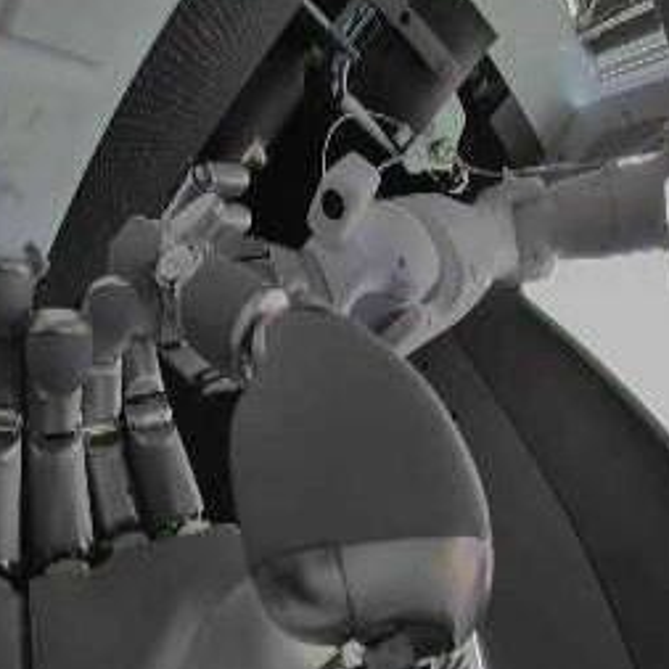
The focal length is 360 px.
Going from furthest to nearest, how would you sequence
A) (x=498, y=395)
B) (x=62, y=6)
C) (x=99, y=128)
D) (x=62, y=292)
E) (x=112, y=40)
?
1. (x=498, y=395)
2. (x=62, y=292)
3. (x=99, y=128)
4. (x=112, y=40)
5. (x=62, y=6)

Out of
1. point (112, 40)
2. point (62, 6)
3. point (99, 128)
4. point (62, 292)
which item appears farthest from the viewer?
point (62, 292)

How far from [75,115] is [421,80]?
1.11 metres

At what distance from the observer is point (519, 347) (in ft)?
6.55

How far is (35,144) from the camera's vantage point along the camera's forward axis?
15.5cm

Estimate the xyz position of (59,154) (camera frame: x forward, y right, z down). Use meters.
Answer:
(0.191, -0.193, -0.110)

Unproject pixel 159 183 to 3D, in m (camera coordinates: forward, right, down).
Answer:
(0.495, -0.268, -0.197)

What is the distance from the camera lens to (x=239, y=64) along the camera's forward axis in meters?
0.46

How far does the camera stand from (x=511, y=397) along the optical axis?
1.93 meters

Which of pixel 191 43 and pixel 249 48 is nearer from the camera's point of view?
pixel 191 43

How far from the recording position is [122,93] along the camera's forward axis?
22.7 cm

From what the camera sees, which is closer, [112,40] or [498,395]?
[112,40]

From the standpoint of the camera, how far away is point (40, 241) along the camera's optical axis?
9.38 inches

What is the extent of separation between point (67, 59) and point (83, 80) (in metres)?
0.03

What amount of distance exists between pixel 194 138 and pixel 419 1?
96.7 cm

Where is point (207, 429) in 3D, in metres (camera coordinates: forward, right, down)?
(1.078, -0.399, 0.251)

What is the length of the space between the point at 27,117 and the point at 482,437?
2.20m

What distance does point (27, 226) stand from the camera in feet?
0.67

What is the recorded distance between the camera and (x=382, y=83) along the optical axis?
108.6cm

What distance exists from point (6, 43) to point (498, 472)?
216.5 centimetres

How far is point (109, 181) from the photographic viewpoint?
0.31 m

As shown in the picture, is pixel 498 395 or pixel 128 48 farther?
pixel 498 395

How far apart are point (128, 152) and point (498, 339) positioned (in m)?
2.20
